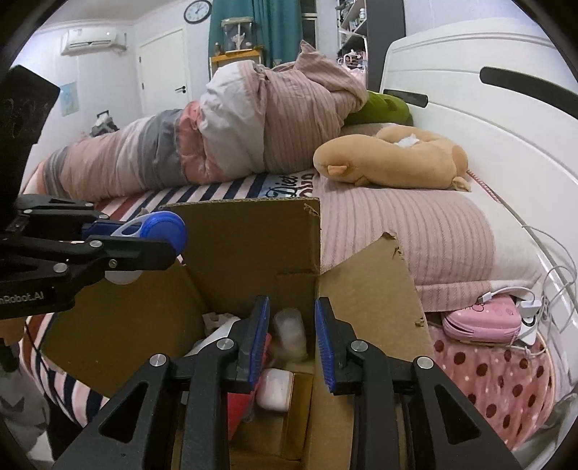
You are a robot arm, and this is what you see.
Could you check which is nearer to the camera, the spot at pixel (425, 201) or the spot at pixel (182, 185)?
spot at pixel (425, 201)
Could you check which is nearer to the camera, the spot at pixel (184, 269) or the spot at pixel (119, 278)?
spot at pixel (119, 278)
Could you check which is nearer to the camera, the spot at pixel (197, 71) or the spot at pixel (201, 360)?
spot at pixel (201, 360)
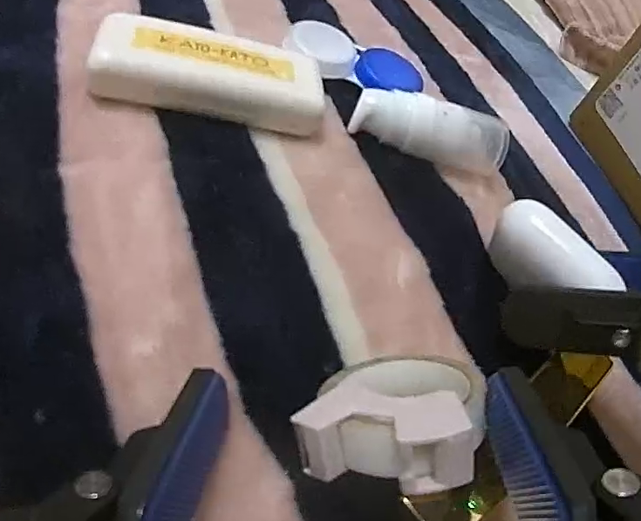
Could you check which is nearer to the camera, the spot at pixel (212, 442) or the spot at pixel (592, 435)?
spot at pixel (212, 442)
